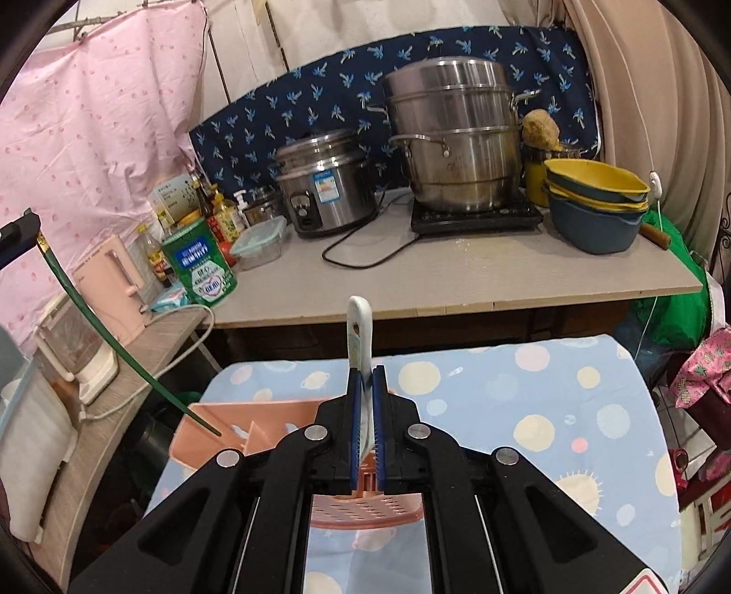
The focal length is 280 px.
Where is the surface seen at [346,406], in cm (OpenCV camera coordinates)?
(-0.7, 3.3, 9.1)

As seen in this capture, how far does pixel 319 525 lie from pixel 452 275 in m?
0.406

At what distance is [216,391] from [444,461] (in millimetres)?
479

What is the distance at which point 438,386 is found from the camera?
332 millimetres

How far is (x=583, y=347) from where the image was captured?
0.991 ft

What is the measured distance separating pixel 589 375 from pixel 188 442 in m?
0.441

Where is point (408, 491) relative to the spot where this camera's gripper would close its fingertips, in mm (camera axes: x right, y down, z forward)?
(10, 14, -64)

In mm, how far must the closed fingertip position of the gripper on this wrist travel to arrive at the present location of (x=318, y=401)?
73

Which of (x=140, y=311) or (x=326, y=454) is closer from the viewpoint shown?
(x=326, y=454)

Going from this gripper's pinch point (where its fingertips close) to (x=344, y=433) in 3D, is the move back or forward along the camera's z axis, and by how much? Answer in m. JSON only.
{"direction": "back", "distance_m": 0.050}

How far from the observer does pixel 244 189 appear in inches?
39.83

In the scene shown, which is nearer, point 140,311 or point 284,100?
point 140,311

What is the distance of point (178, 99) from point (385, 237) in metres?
0.999

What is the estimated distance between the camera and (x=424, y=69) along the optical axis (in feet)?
1.201

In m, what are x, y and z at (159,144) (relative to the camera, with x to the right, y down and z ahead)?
(-0.758, -0.591, 0.691)

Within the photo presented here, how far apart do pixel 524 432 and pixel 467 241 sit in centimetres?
39.3

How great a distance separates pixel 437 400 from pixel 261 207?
81.8 centimetres

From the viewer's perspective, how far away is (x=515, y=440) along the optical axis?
0.244 m

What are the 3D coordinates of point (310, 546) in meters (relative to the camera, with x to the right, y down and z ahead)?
(-0.057, 0.241, 0.205)

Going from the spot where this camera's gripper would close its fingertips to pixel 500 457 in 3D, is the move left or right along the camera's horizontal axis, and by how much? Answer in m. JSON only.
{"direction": "right", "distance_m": 0.035}

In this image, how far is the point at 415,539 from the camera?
19.3 centimetres

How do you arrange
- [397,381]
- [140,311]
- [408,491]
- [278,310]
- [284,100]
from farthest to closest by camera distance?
[284,100] → [140,311] → [278,310] → [397,381] → [408,491]

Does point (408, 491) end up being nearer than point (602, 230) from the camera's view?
Yes

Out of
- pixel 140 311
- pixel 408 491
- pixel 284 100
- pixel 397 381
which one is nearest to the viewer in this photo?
pixel 408 491

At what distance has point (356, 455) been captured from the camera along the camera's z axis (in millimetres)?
73

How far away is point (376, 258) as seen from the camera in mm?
564

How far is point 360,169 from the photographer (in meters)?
0.657
